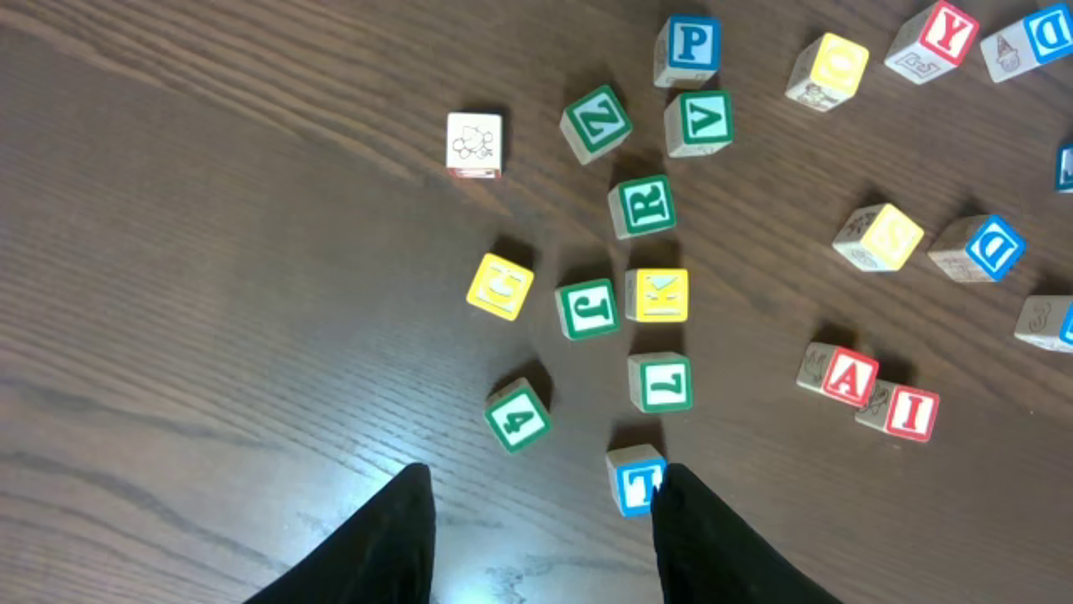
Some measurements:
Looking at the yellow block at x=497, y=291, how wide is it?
3.0 centimetres

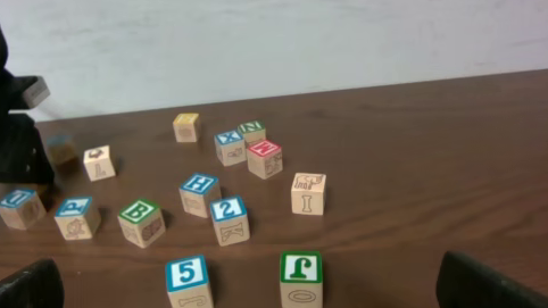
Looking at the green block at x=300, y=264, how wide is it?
2.9 centimetres

